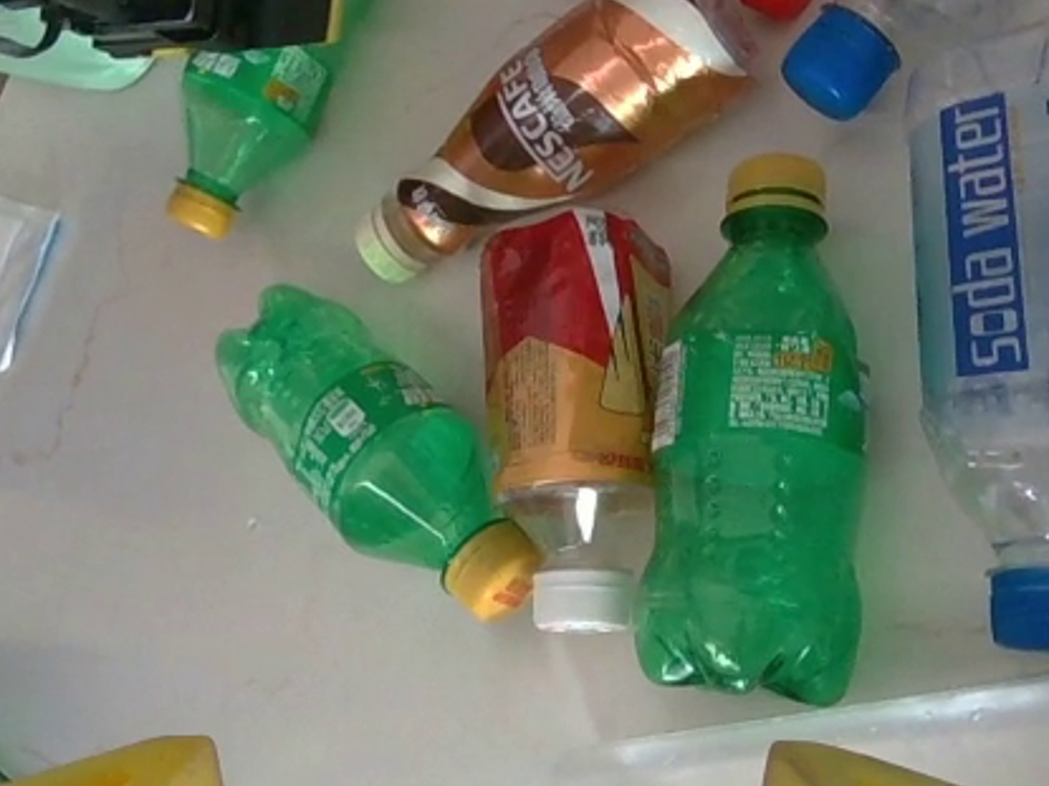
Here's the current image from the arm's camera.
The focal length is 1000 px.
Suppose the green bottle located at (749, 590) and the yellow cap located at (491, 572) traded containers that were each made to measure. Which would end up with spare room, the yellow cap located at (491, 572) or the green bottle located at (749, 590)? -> the yellow cap
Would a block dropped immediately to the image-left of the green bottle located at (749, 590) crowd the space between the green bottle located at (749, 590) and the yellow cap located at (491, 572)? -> yes
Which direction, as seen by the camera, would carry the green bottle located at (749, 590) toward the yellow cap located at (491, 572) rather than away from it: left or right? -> left
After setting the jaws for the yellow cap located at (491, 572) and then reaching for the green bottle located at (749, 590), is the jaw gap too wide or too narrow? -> too narrow
